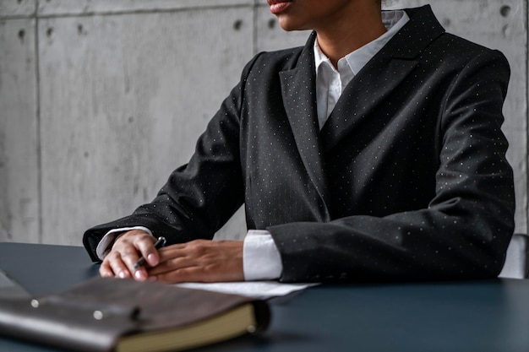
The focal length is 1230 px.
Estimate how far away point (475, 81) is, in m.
1.875
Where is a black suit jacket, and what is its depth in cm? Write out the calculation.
Pixel: (357, 165)
Opposite edges: (87, 232), (506, 144)
Span in pixels = sqrt((506 - 87)**2 + (232 - 144)**2) = 428 px
Real span ~ 67.9 cm
Distance = focal length * real span / span in pixels = 1230 * 67.9 / 428 = 195.1 cm
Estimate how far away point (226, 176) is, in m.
2.141
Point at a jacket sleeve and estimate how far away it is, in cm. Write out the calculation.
Pixel: (447, 216)
Opposite edges: (281, 280), (508, 81)
Span in pixels = sqrt((508 - 281)**2 + (280 - 81)**2) = 302 px
Real span ~ 41.2 cm
Distance = focal length * real span / span in pixels = 1230 * 41.2 / 302 = 167.8 cm
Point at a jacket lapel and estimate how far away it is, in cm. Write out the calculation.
Pixel: (306, 117)
Opposite edges: (311, 35), (323, 219)
Span in pixels = sqrt((323 - 311)**2 + (219 - 35)**2) = 184 px
Real span ~ 30.3 cm
Distance = focal length * real span / span in pixels = 1230 * 30.3 / 184 = 202.5 cm
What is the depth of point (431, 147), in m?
1.931
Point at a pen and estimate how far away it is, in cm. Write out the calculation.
Pixel: (156, 246)
Opposite edges: (134, 268), (165, 237)
Span in pixels = sqrt((165 - 134)**2 + (268 - 237)**2) = 44 px
Real span ~ 6.5 cm
Distance = focal length * real span / span in pixels = 1230 * 6.5 / 44 = 181.7 cm
